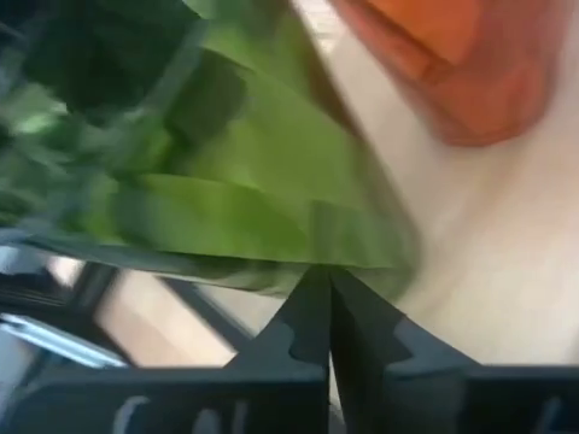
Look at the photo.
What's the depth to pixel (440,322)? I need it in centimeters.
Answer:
17.8 centimetres
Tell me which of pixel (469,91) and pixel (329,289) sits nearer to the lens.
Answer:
Pixel (329,289)
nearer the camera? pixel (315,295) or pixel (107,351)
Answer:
Pixel (315,295)
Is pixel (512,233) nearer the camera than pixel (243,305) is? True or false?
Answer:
True
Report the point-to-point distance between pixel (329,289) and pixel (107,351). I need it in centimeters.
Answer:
51.5 centimetres
